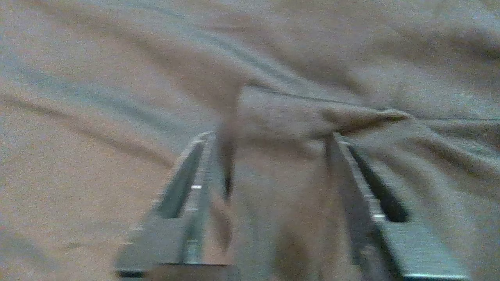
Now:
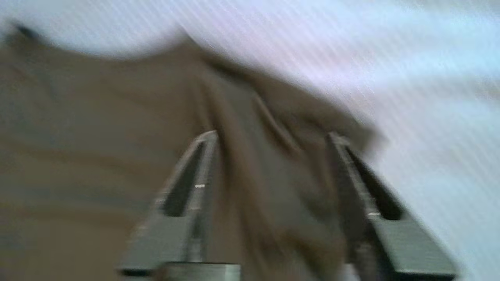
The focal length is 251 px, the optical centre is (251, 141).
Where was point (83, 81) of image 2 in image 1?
out of view
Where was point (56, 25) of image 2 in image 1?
out of view
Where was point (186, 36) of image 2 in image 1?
out of view
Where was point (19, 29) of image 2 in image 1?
out of view
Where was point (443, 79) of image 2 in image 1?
out of view
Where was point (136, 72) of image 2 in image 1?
out of view
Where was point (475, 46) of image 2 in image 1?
out of view
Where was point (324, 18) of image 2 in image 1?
out of view
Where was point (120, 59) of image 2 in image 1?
out of view
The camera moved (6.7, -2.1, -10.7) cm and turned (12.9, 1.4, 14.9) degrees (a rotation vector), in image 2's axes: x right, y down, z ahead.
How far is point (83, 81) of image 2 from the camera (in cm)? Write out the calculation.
Match in image 1: out of view, so can't triangulate
Depth by eye ≈ 23.9 cm
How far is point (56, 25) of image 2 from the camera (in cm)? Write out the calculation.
Match in image 1: out of view, so can't triangulate
Depth by eye ≈ 25.1 cm
